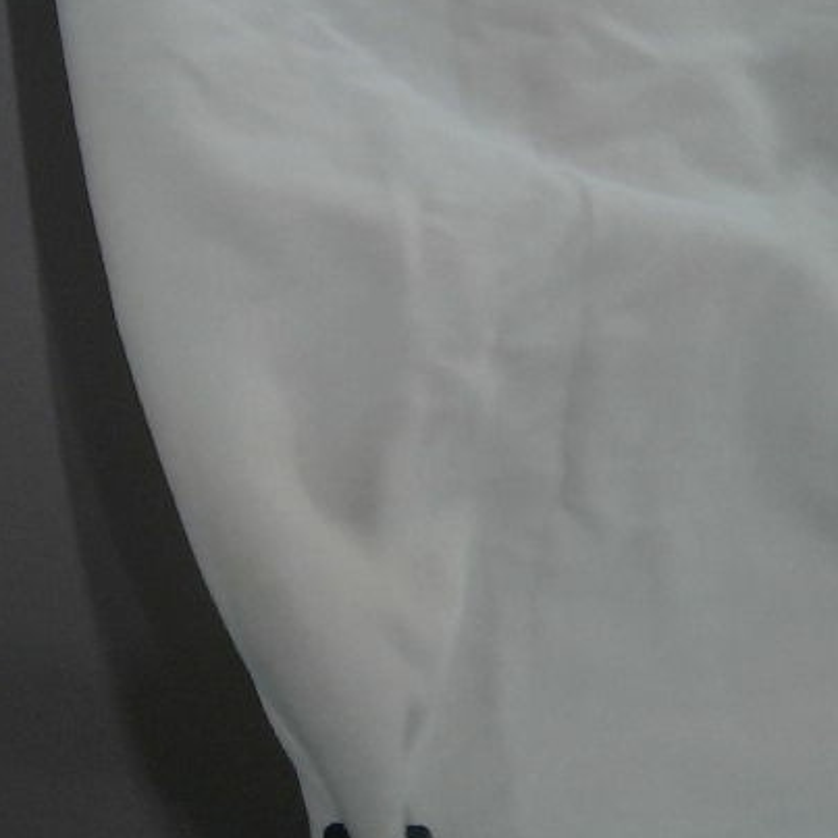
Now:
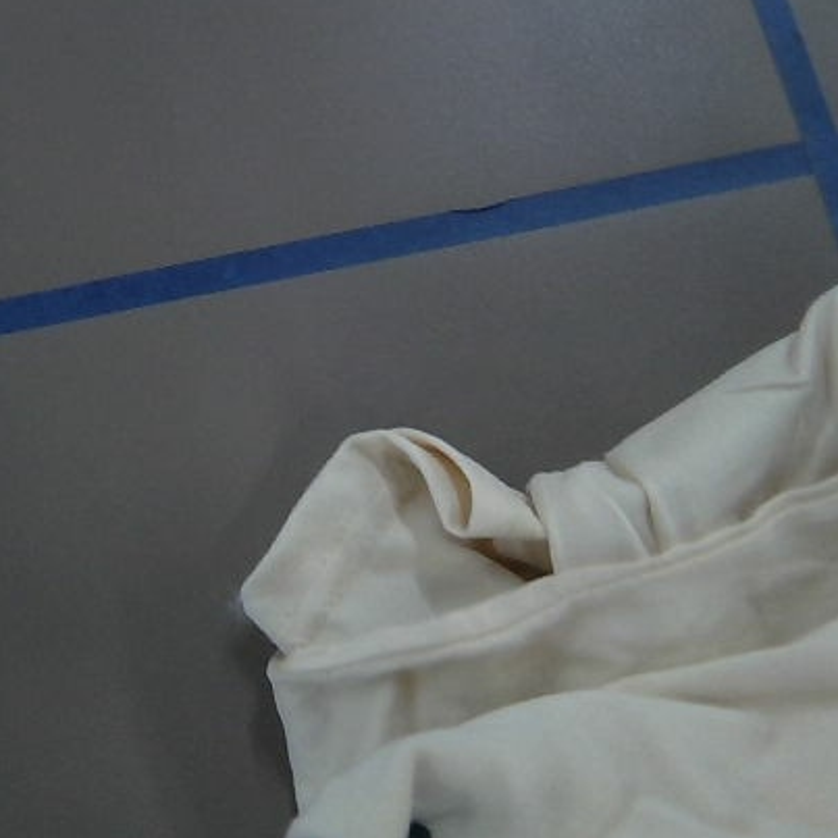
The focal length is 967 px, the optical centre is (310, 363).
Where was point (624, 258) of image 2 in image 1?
out of view
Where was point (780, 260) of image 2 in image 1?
out of view
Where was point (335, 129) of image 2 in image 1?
out of view
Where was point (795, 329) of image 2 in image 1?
out of view
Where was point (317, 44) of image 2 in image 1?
out of view
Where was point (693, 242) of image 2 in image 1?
out of view
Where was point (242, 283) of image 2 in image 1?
out of view
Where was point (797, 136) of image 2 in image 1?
out of view
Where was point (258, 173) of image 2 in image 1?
out of view
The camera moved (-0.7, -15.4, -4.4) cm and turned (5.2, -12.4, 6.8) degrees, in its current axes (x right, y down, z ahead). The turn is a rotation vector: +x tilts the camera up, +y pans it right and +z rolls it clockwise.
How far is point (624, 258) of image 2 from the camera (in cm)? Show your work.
Match in image 1: out of view, so can't triangulate
Depth ≈ 25.8 cm
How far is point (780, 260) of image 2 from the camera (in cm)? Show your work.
Match in image 1: out of view, so can't triangulate
Depth ≈ 25.6 cm
